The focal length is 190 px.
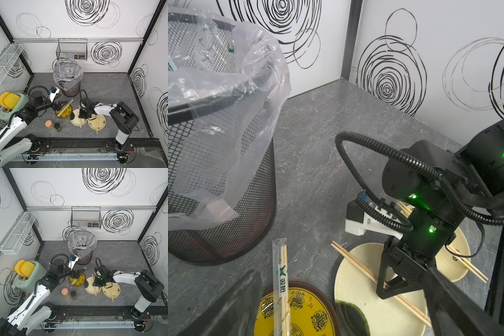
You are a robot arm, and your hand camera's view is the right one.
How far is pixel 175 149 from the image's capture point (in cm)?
13.7

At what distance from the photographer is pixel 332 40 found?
713mm

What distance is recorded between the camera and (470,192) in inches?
7.83

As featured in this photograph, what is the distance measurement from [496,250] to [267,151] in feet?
1.602

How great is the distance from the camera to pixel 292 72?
2.167 feet

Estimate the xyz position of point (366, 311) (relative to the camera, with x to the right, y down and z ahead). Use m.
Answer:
(0.048, 0.209, 0.290)

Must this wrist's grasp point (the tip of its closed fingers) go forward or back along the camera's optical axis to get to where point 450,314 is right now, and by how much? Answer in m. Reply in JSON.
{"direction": "back", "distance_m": 0.024}

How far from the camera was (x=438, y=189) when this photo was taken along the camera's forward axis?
0.655 ft

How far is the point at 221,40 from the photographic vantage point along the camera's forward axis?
259mm

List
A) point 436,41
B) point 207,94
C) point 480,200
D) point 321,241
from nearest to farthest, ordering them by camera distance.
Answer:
point 207,94 → point 480,200 → point 321,241 → point 436,41

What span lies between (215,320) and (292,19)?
69.0 cm

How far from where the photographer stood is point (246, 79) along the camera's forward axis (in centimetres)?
15.4

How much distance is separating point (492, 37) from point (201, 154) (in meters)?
0.711

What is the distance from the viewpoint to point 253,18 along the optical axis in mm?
496

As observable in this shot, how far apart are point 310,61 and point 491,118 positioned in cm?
63.5

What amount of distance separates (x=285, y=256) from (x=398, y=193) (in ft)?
0.688

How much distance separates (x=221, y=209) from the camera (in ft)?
0.602

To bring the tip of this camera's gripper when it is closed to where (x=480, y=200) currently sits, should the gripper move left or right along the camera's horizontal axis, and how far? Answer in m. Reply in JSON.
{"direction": "right", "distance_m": 0.152}

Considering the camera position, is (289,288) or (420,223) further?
(289,288)

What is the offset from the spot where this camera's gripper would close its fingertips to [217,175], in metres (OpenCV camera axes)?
(-0.106, -0.045, 0.073)

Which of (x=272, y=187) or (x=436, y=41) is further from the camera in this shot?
(x=436, y=41)

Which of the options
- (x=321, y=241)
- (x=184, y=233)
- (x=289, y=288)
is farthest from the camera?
(x=321, y=241)

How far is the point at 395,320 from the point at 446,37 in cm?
70.1

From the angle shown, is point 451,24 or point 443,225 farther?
point 451,24

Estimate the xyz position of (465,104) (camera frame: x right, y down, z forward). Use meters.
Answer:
(0.429, -0.198, 0.611)

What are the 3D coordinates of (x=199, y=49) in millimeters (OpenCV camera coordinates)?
(-187, -152, 265)

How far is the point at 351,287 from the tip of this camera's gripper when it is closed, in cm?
25.3
